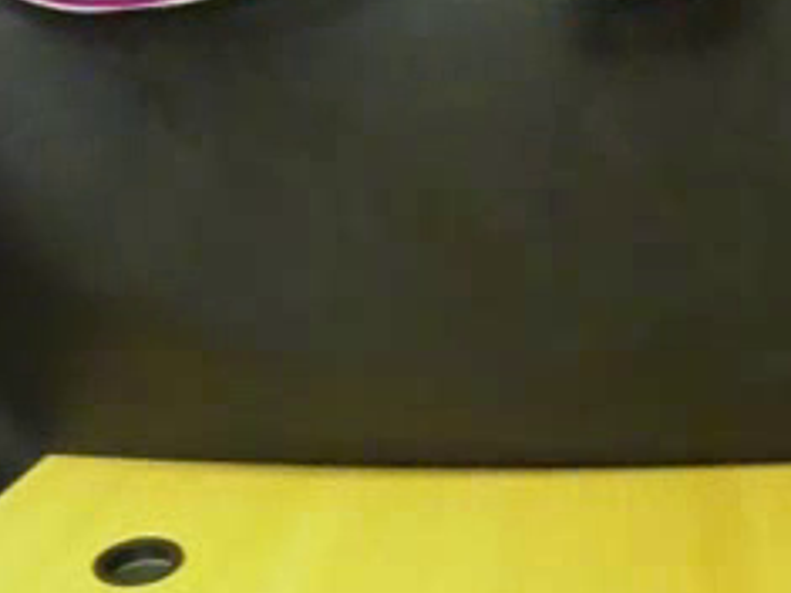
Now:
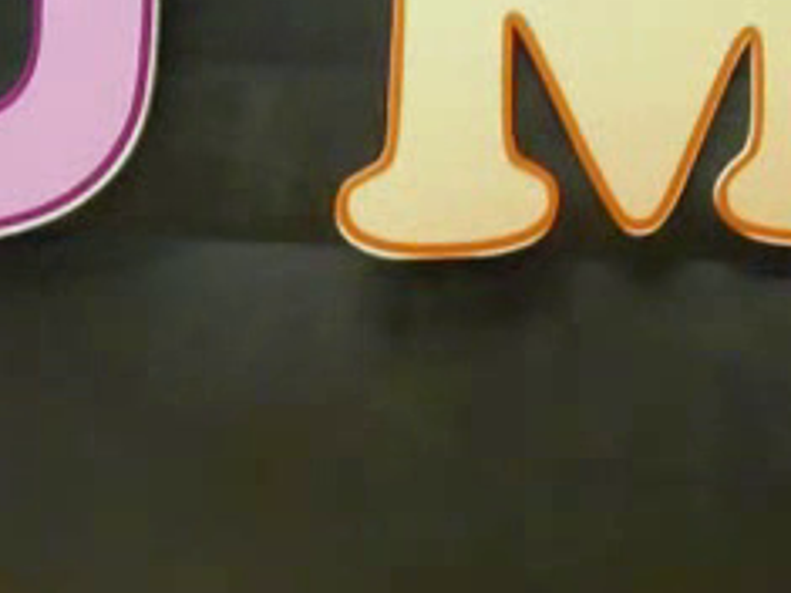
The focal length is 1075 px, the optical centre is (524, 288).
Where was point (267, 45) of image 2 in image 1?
out of view
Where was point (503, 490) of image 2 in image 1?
[718, 226]
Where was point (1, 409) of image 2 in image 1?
[218, 171]
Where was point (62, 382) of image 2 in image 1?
[278, 139]
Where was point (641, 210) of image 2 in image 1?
out of view
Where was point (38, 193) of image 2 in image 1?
out of view
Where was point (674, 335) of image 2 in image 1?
out of view
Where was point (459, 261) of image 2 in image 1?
out of view
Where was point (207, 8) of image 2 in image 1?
out of view
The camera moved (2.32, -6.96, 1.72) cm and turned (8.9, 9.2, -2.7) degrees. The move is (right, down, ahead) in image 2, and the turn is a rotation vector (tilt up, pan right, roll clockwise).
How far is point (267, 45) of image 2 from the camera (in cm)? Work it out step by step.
Match in image 1: out of view, so can't triangulate
Estimated depth ~ 52.4 cm
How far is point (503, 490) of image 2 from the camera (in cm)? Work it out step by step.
Match in image 1: (718, 226)
Lens distortion: too large to triangulate
Estimated depth ~ 58.8 cm
